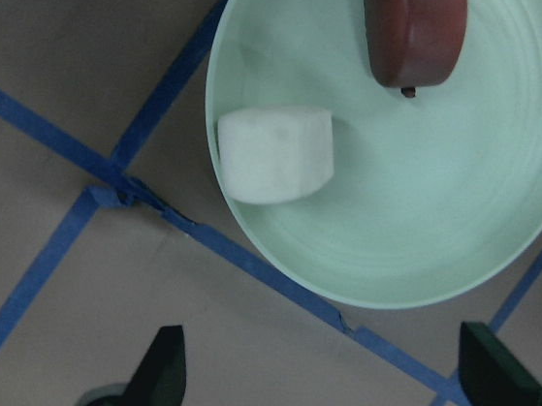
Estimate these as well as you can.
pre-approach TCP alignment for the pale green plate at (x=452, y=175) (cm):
right: 8; up: 5
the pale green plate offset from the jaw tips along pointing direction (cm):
9
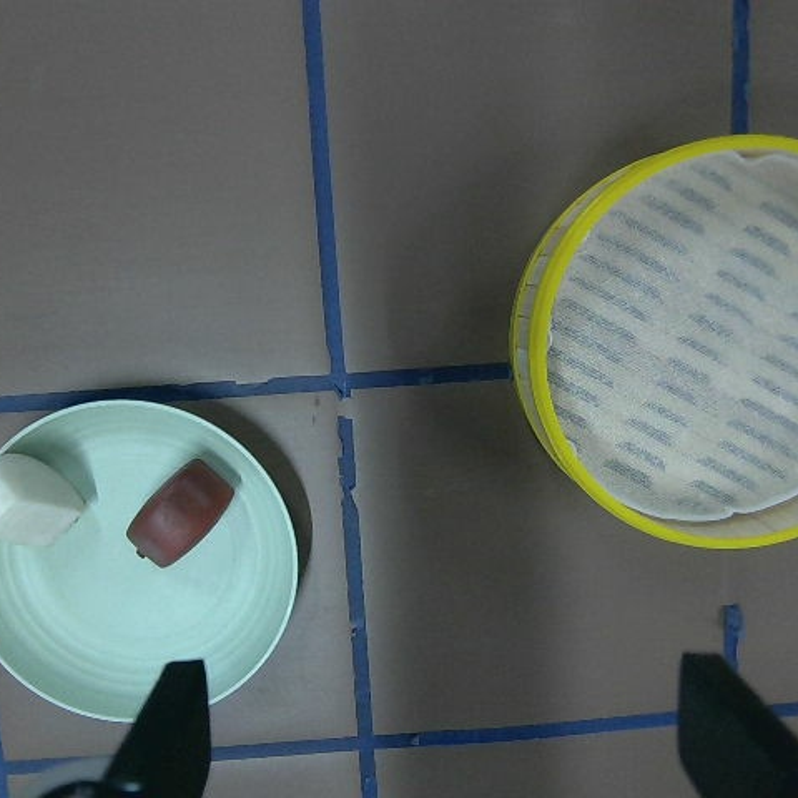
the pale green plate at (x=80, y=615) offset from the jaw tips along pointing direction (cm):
31
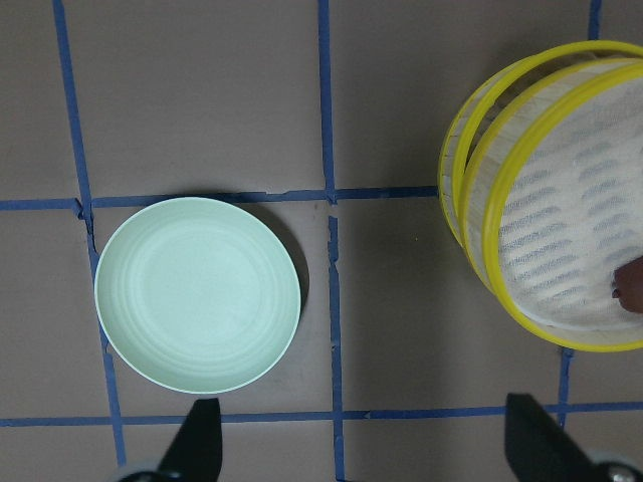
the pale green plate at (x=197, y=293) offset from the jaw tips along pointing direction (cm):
31
